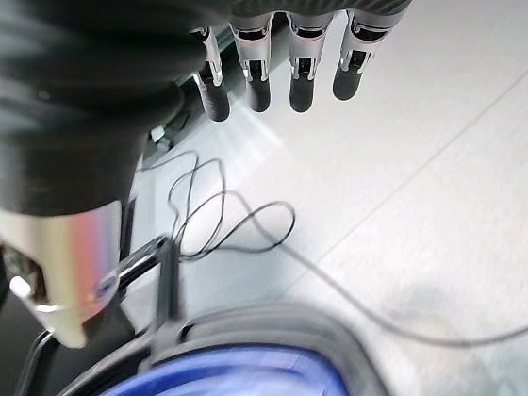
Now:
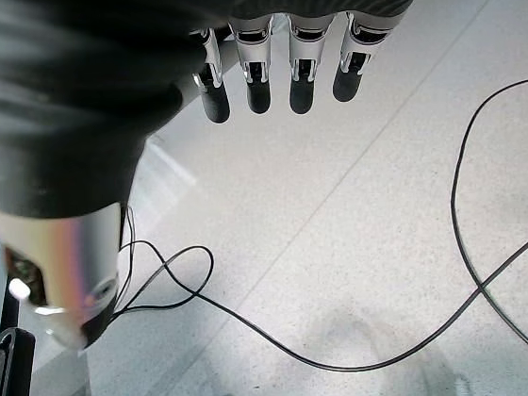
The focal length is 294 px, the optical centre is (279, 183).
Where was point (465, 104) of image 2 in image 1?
out of view
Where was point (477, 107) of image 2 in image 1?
out of view
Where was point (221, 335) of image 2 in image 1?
[300, 283]
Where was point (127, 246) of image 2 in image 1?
[220, 194]
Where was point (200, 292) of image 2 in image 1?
[281, 243]
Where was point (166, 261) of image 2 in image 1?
[252, 212]
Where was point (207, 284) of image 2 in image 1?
[289, 237]
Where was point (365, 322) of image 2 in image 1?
[451, 300]
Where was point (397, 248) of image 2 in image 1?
[500, 231]
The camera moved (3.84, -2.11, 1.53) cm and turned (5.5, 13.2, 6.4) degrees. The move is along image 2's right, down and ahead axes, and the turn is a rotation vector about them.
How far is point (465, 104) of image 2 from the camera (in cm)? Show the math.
In image 1: out of view, so can't triangulate
Depth by eye ≈ 60.7 cm
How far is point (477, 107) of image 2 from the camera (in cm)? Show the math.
In image 1: out of view, so can't triangulate
Depth by eye ≈ 59.1 cm
